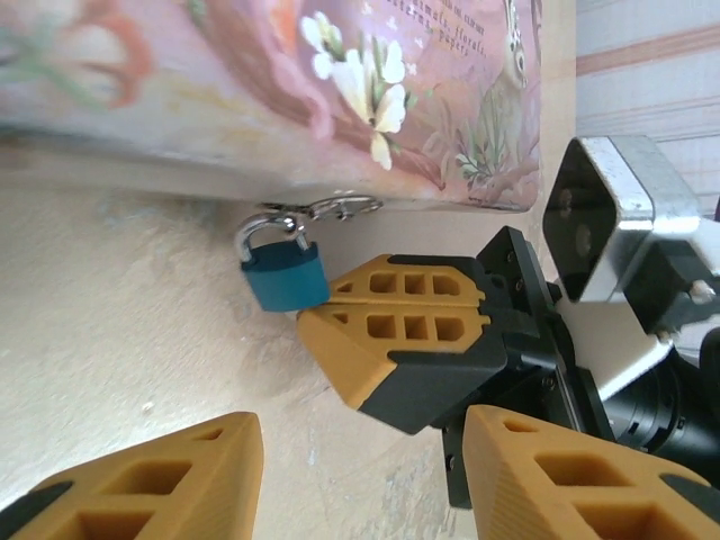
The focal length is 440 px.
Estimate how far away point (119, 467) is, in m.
0.069
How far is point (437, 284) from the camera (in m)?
0.170
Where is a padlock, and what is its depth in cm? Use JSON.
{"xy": [284, 270], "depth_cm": 13.3}
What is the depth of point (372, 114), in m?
0.103
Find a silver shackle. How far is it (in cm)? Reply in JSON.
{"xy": [290, 224], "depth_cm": 12.8}
